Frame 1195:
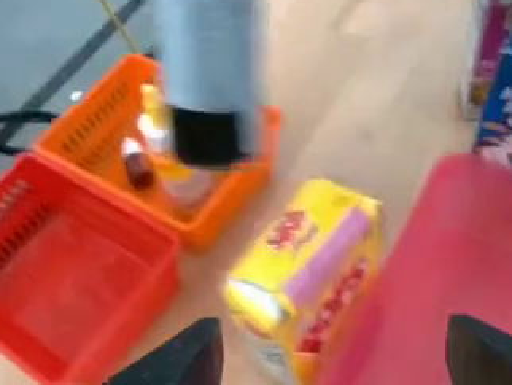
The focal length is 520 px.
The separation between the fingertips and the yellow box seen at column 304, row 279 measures 106 millimetres.
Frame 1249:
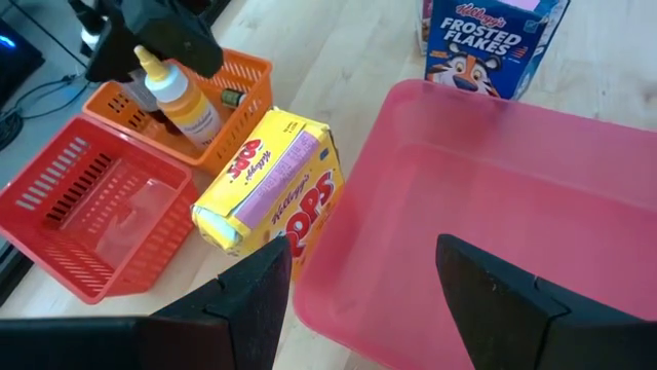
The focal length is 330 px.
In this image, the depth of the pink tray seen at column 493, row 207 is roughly 260 millimetres.
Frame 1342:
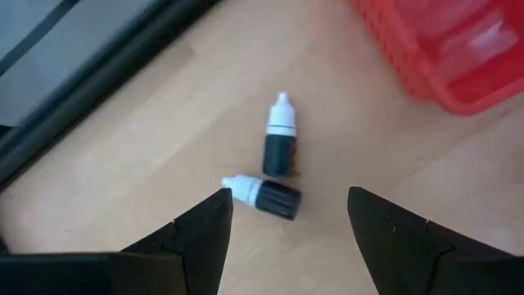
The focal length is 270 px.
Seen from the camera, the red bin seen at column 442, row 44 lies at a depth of 142 millimetres.
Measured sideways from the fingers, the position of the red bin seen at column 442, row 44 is 86 millimetres to the right.
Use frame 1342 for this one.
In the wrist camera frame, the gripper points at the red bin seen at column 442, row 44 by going up.
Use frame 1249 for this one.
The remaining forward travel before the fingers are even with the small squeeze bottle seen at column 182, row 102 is 151 millimetres.
